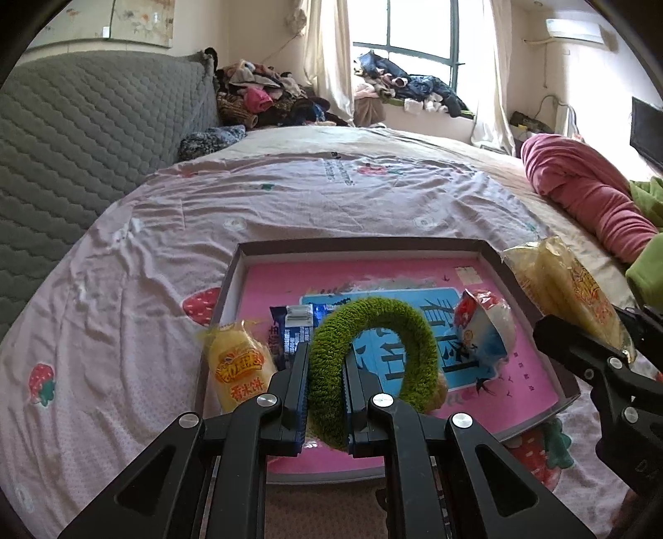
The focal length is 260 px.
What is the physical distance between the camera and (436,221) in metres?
0.353

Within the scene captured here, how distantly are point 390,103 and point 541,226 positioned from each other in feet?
7.600

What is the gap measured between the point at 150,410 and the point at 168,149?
0.972 meters

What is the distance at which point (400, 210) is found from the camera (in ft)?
1.225

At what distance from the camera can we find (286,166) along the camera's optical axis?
0.542 meters

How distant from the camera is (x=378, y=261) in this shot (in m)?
0.287

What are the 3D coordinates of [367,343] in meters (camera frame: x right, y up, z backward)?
(0.033, -0.049, -0.211)

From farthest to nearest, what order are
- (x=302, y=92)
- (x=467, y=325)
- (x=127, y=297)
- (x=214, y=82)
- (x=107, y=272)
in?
(x=302, y=92) > (x=214, y=82) > (x=107, y=272) > (x=127, y=297) > (x=467, y=325)

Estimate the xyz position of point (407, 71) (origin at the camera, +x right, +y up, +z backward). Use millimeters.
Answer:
(957, 2547, -2169)

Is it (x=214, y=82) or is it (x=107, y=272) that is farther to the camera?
(x=214, y=82)

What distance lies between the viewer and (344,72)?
1.675 meters

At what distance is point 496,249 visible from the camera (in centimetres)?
31.6

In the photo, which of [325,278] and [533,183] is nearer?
[325,278]

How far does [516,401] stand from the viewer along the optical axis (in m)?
0.157

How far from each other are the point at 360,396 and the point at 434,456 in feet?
0.113

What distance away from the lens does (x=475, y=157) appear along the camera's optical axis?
0.897 meters

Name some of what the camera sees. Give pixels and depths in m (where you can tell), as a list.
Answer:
- fuzzy green ring (373, 361)
- pink-floored tray (419, 245): 0.286 m
- bed (290, 199): 0.395 m
- white-and-red snack bag (483, 328): 0.170 m
- blue wrapper (292, 336)

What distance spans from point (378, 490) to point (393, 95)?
278.4cm
